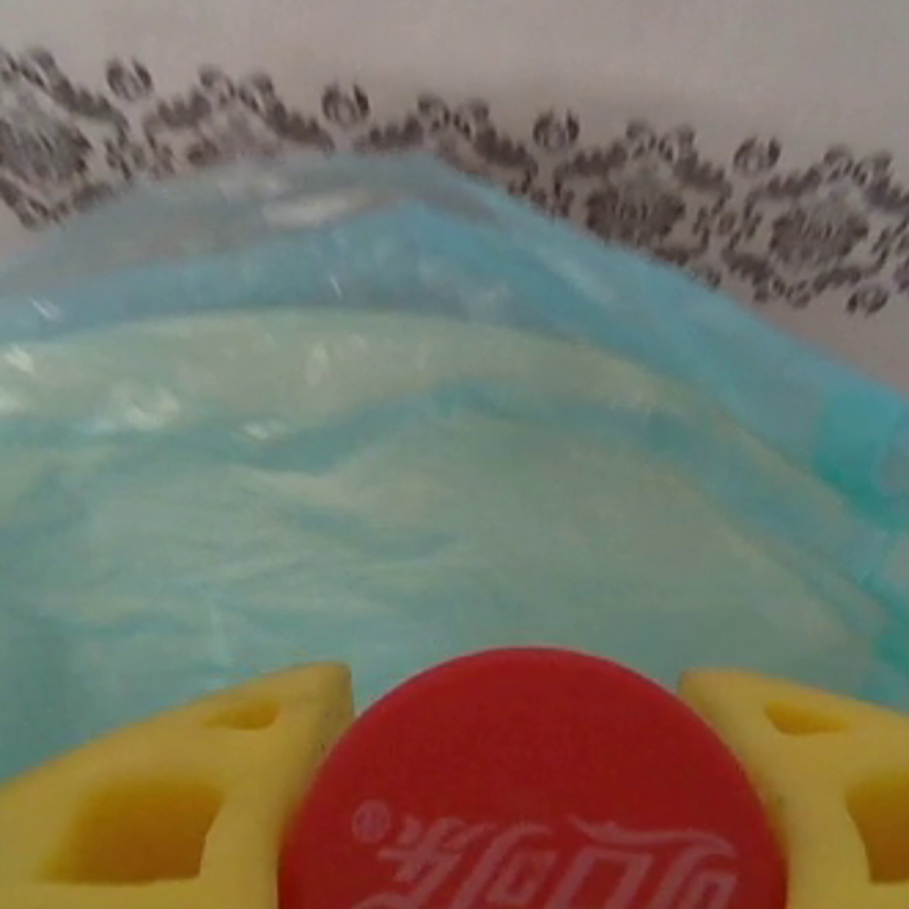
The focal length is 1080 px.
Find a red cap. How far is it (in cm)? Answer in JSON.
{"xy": [528, 806], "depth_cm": 6.5}
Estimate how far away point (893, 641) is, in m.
0.150
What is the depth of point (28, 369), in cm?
15.1
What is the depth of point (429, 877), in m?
0.062
